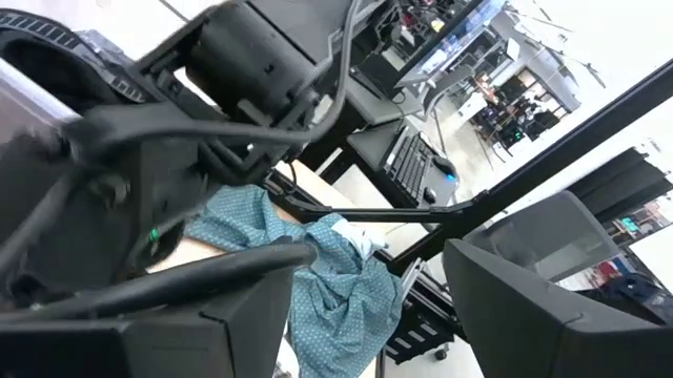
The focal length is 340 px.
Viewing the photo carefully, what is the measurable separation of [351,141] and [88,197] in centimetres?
87.9

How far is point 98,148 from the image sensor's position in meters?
0.123

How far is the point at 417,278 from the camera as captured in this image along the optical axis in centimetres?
83.1

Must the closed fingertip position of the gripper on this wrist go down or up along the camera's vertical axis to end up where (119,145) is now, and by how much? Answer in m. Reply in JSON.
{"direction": "up", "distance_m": 0.036}

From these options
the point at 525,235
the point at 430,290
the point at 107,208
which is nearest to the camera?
the point at 107,208

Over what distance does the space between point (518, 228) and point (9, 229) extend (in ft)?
8.074

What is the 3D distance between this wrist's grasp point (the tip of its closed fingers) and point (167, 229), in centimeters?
9.7

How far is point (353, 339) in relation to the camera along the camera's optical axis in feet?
1.807

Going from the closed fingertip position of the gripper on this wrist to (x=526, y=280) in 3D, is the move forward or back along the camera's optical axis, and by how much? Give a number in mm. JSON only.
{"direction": "back", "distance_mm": 35}

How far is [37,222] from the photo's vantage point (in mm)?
133

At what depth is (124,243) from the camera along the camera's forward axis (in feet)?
0.450

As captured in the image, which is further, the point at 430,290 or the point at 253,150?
the point at 430,290

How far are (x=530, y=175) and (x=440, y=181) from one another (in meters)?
0.625

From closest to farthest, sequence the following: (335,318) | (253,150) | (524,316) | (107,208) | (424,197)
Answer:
(524,316) < (107,208) < (253,150) < (335,318) < (424,197)

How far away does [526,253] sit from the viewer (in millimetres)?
2055

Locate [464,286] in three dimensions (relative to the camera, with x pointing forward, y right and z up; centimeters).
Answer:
(9.2, 3.4, -2.5)

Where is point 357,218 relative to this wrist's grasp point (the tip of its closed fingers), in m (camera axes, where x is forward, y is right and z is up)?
(0.567, 0.025, -0.033)

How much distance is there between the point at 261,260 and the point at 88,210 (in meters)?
0.099

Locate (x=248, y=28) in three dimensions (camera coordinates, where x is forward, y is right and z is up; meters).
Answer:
(0.181, -0.048, 0.087)

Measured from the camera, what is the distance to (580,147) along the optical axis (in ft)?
1.752

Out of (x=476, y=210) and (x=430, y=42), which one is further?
(x=430, y=42)

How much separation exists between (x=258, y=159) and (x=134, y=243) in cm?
7.2

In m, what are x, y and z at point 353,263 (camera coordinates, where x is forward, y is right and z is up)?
(0.603, 0.025, -0.125)

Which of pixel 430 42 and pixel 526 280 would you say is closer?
pixel 526 280

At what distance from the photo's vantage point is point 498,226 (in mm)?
2353

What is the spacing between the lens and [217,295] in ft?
0.221

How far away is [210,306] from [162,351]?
0.022m
